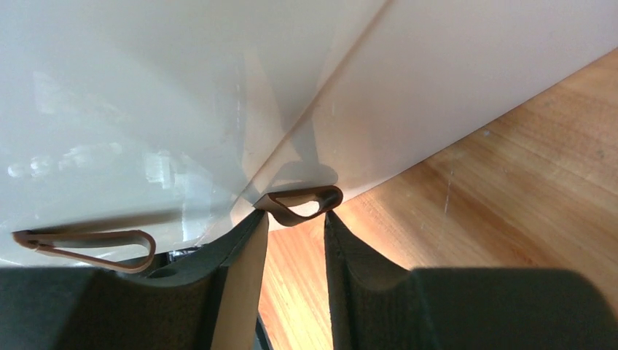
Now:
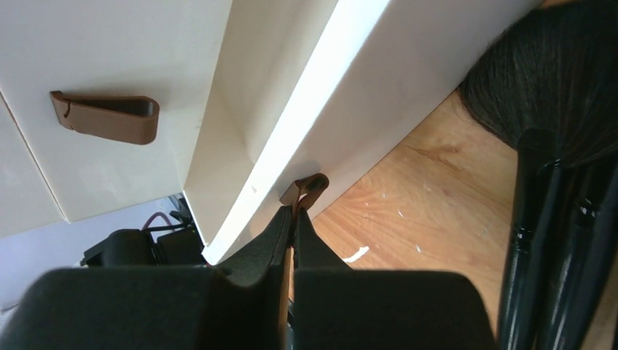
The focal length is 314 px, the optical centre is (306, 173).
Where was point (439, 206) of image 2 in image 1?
out of view
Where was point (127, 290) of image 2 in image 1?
on the gripper
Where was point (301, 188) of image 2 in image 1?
moved
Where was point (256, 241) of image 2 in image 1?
on the gripper
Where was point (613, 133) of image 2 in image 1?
out of view
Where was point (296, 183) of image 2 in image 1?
moved
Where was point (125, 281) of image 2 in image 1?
on the gripper
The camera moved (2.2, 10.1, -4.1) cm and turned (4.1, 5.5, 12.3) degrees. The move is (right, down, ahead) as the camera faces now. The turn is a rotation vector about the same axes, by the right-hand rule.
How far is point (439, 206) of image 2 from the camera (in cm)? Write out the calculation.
In image 1: out of view, so can't triangulate
Depth by eye: about 15.5 cm
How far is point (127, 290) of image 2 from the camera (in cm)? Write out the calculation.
In image 1: it moves with the camera, so can't triangulate
Depth by eye: about 3.2 cm
